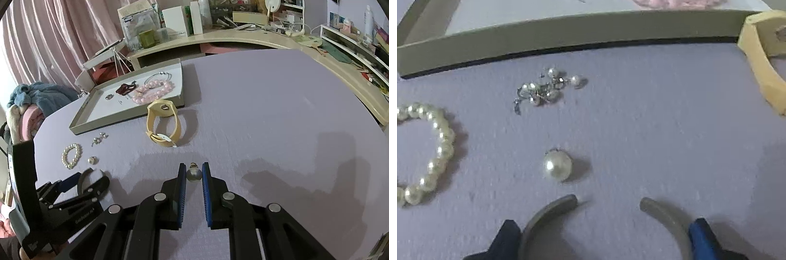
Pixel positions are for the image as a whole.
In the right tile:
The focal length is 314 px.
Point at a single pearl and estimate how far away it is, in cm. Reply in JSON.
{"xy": [557, 165], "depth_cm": 13.7}
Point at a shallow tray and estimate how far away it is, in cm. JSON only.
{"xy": [555, 39], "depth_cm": 18.8}
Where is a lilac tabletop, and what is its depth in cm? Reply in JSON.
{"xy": [709, 132], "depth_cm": 15.8}
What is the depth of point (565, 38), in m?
0.187
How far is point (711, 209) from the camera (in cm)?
13.2
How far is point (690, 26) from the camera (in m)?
0.192
